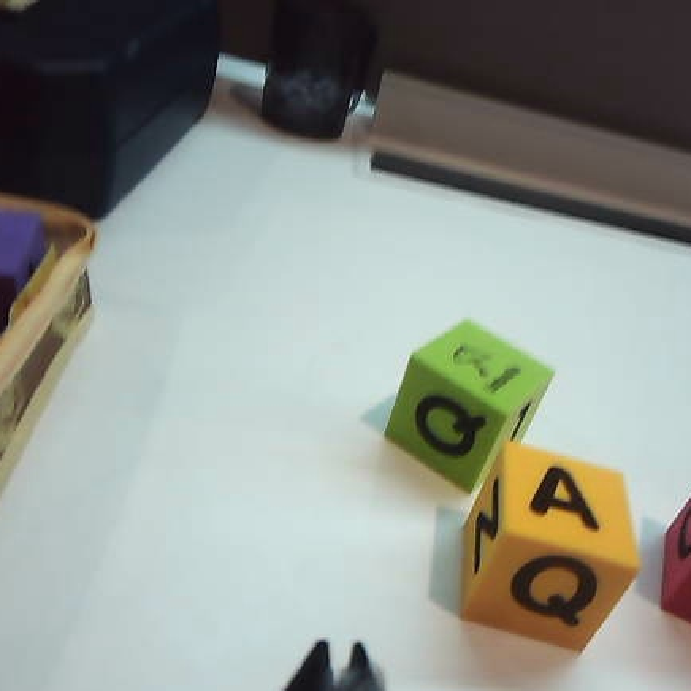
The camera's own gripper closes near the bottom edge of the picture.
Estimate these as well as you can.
three-part end effector move to the dark case near (62, 99) = 17.2 centimeters left, 2.7 centimeters up, 33.0 centimeters forward
tool tip to the lime-green block near (469, 395) = 22.0 centimeters
lateral correction for the yellow cube near (550, 550) = 5.8 centimeters right
the yellow cube near (550, 550) depth along approach from the jaw tips = 12.7 centimeters
